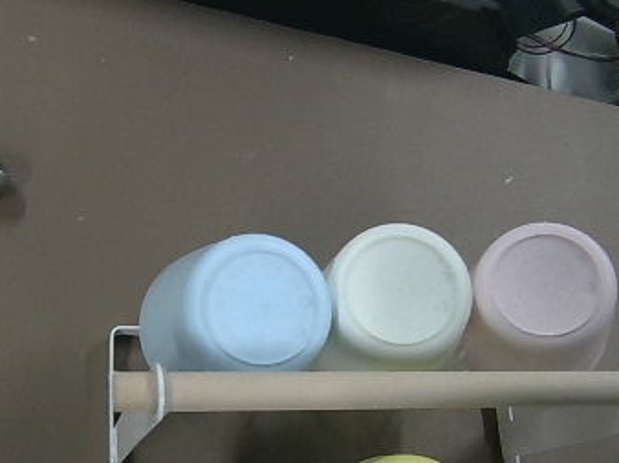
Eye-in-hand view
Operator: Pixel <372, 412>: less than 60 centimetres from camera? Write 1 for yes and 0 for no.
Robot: 1
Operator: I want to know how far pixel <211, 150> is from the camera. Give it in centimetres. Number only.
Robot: 51.1
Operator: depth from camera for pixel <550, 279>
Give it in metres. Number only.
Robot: 0.358
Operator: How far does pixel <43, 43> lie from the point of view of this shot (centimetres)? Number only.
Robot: 50.6
